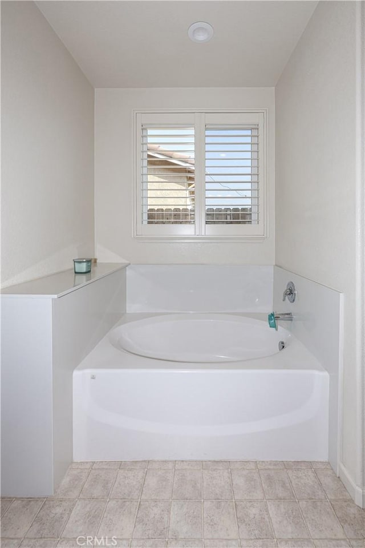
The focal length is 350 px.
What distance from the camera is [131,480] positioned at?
57.9 inches

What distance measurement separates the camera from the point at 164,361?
174cm

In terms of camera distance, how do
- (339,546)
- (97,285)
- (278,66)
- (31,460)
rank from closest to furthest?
(339,546), (31,460), (97,285), (278,66)

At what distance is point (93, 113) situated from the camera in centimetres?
282

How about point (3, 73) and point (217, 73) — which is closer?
point (3, 73)

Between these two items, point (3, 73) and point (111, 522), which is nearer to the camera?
point (111, 522)

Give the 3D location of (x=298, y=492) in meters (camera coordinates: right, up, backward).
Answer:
(0.47, -0.88, -1.40)

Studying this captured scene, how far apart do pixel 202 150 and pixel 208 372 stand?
190cm

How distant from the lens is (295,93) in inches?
86.3

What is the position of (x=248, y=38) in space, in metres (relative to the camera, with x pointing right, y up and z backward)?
(0.40, 1.42, -2.10)

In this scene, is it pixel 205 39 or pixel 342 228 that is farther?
pixel 205 39

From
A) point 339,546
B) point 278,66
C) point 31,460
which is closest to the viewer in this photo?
point 339,546

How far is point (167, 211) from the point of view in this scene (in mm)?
2875

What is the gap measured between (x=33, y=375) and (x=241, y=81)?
252 cm

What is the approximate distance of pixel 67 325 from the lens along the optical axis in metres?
1.53

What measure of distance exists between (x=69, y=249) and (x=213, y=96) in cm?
167

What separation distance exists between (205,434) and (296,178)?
62.7 inches

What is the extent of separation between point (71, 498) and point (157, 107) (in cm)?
267

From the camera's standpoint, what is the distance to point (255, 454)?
160 centimetres

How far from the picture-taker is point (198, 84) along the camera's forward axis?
272 cm

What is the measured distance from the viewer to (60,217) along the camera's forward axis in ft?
7.14

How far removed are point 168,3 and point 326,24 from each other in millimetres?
796

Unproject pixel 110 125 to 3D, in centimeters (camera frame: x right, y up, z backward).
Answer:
(-59, 122, -286)
